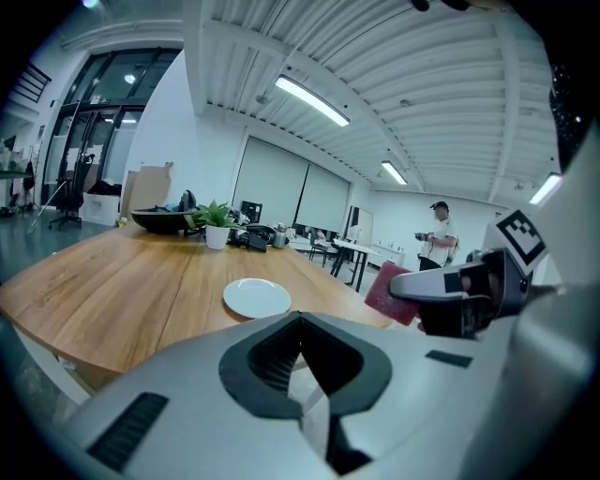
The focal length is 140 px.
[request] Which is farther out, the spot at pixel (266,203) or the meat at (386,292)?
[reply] The farther one is the spot at pixel (266,203).
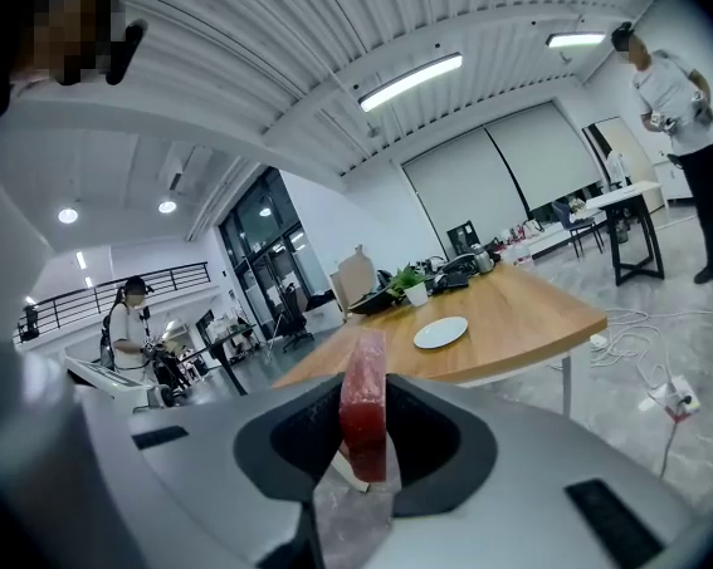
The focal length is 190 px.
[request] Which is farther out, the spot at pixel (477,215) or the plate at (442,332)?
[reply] The farther one is the spot at pixel (477,215).
